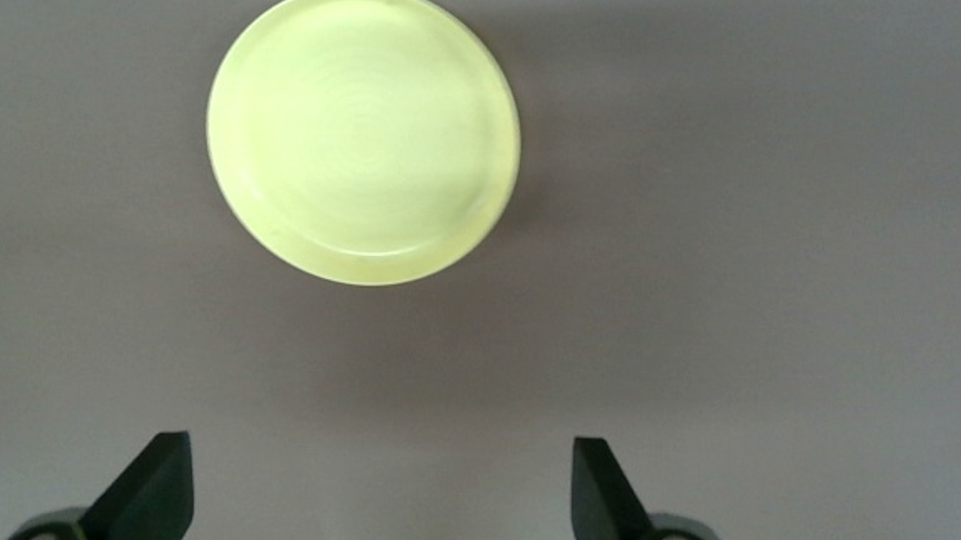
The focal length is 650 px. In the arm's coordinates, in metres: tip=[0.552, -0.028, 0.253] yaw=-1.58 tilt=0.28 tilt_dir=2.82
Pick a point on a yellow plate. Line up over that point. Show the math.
Yellow plate: pixel (365, 124)
Where the gripper would land: (443, 157)
Error right in the image ~ -0.048 m
Error up in the image ~ 0.021 m
Image right, in the arm's axes = (cos(yaw), sin(yaw)) = (cos(-1.58), sin(-1.58)) = (-0.009, -1.000)
Image up, in the arm's axes = (-sin(yaw), cos(yaw)) = (1.000, -0.009)
Move = error right * image right + error up * image up = -0.048 * (-0.009, -1.000) + 0.021 * (1.000, -0.009) = (0.021, 0.048) m
Goal = tip + move = (0.552, -0.028) + (0.021, 0.048) = (0.573, 0.020) m
Length of the move = sqrt(0.021**2 + 0.048**2) = 0.052 m
Lined up to begin with (within 0.02 m)? 0.052 >= 0.02, so no
